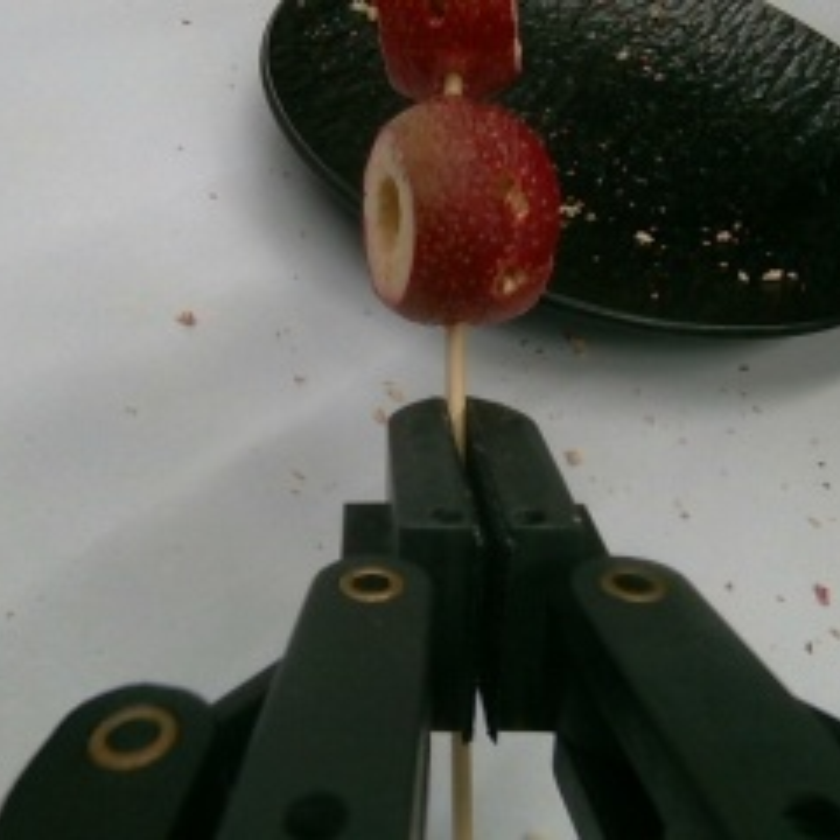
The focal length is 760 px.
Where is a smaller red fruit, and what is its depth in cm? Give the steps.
Position in the image: (460, 173)
Edges: (462, 99), (462, 320)
Size in pixels = 320 − 99 = 221 px
Physical size ≈ 2.4 cm
Depth = focal length × physical size / size in pixels = 760 × 2.4 / 221 = 8.3 cm
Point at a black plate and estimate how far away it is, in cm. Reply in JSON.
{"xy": [757, 190], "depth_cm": 22.9}
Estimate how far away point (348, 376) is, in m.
0.179
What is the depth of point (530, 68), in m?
0.258
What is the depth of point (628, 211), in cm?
21.6
